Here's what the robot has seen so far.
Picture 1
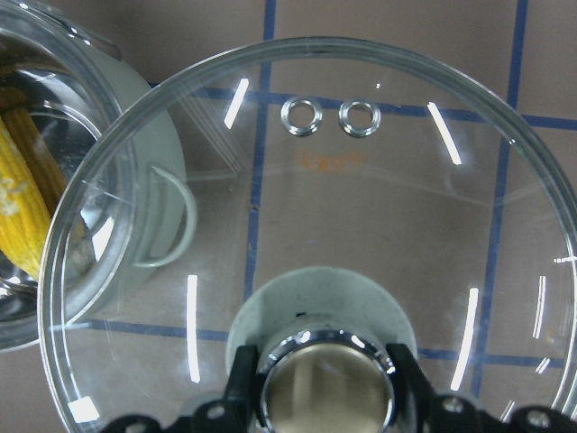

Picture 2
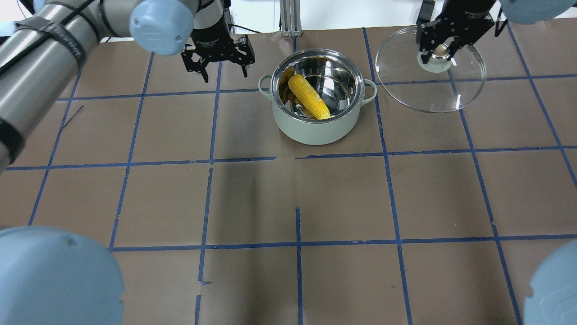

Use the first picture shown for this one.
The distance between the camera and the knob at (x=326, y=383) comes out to 13.2 cm.
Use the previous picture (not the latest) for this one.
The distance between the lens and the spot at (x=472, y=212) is 41.7 cm.
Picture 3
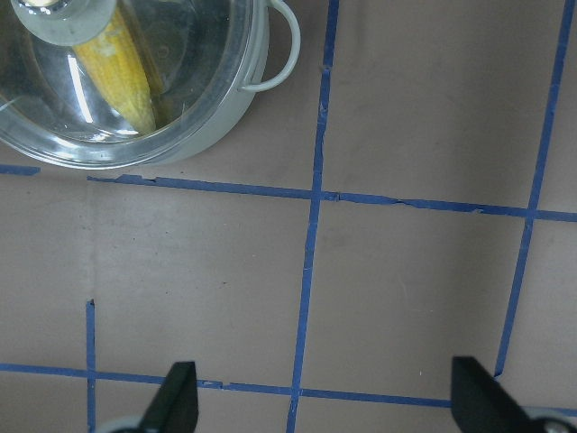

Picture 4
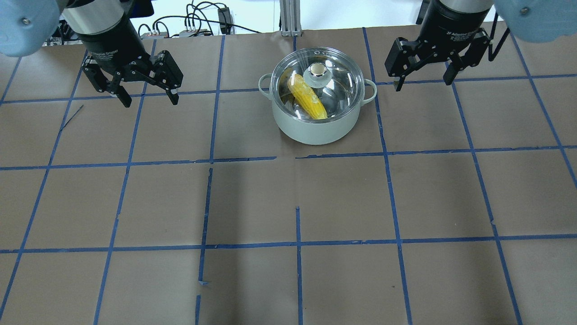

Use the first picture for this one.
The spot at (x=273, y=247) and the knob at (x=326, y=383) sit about 30.4 cm from each other.
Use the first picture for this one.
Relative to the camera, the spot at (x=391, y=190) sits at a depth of 42.1 cm.
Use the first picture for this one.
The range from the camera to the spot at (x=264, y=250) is 43.3 cm.
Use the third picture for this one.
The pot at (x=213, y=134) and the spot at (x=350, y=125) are 15.5 cm apart.
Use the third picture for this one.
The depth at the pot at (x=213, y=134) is 36.6 cm.
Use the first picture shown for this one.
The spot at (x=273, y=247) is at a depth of 43.4 cm.
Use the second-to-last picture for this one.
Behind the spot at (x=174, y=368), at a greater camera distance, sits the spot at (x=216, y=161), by 31.3 cm.
